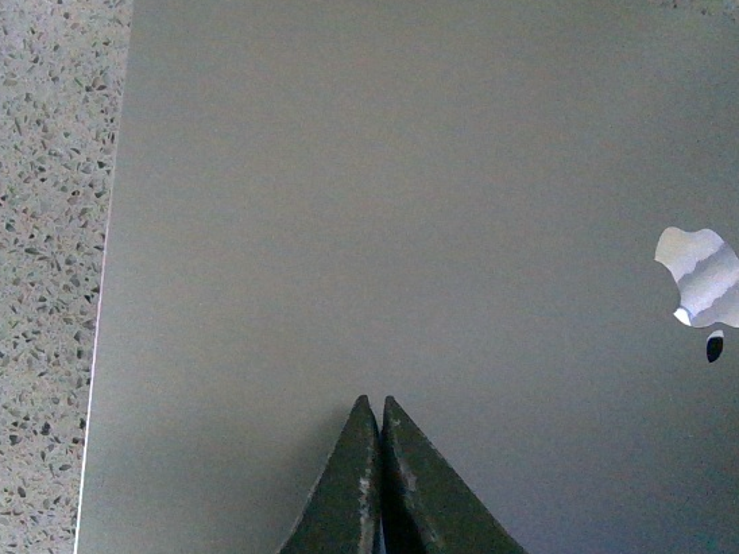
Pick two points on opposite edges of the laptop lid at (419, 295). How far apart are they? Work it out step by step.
True span ≈ 12.8 cm
Edge pixels: (103, 295), (678, 295)
Span in pixels = 678 - 103 = 575 px
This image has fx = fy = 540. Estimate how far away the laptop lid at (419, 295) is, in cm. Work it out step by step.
Distance = focal length · true span / span in pixels = 540 · 12.8 / 575 = 12.0 cm
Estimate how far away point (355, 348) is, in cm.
10.7
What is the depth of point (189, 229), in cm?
11.4
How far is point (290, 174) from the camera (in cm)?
11.1
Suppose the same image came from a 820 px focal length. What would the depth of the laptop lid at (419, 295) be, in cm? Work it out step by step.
Distance = focal length · true span / span in pixels = 820 · 12.8 / 575 = 18.3 cm
